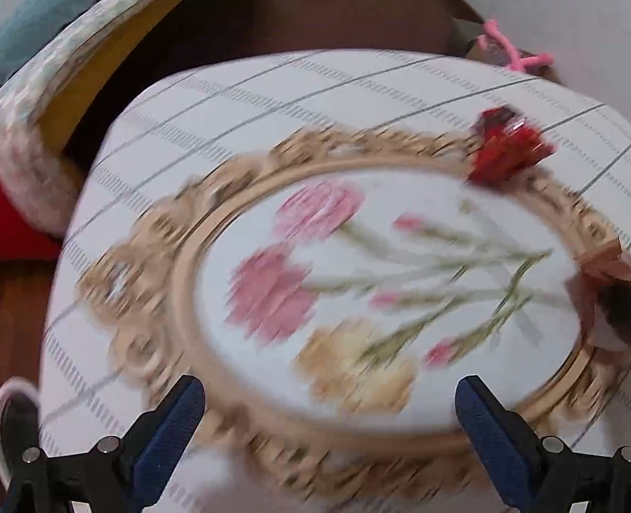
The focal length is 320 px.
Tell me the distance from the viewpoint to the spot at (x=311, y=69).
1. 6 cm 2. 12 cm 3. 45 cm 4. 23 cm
4
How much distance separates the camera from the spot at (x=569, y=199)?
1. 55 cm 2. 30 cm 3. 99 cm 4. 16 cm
4
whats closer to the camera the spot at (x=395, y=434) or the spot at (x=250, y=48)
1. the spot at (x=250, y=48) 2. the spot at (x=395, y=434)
2
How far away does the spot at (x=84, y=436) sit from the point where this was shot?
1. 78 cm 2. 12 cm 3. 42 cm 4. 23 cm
2
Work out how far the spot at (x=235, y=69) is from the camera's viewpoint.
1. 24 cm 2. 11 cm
1
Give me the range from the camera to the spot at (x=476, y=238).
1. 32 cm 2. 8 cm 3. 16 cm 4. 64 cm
3
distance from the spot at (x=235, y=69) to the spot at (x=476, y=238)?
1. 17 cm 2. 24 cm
2
